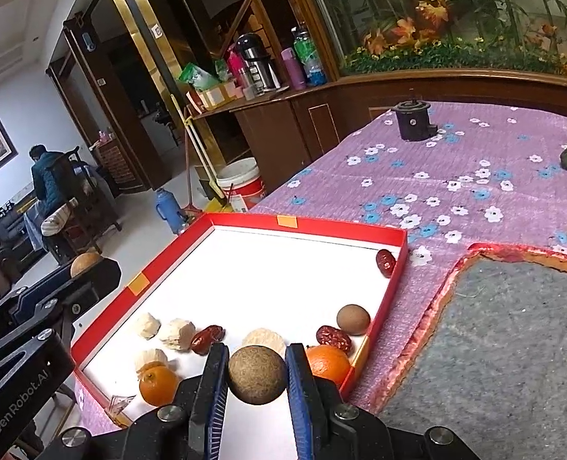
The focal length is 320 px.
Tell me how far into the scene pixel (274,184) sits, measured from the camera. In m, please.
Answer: About 1.92m.
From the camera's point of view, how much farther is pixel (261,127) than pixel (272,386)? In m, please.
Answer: About 1.58m.
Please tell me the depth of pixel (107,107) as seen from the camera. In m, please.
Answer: About 3.10m.
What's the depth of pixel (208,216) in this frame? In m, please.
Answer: About 0.41m.
